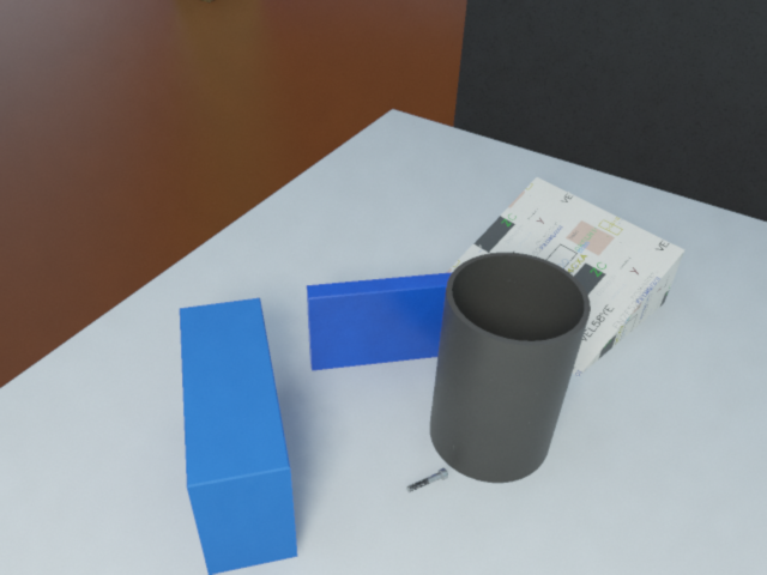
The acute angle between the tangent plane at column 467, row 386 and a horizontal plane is 90°.
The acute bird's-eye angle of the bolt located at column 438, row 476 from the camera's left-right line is 28°.
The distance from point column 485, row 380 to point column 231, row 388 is 0.12m.
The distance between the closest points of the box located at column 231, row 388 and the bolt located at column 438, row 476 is 0.06m.
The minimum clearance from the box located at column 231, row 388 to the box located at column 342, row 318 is 0.03m.
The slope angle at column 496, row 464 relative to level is 90°.
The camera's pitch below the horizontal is 40°.
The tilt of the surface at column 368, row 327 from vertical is 0°.
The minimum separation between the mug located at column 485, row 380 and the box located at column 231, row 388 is 0.09m.
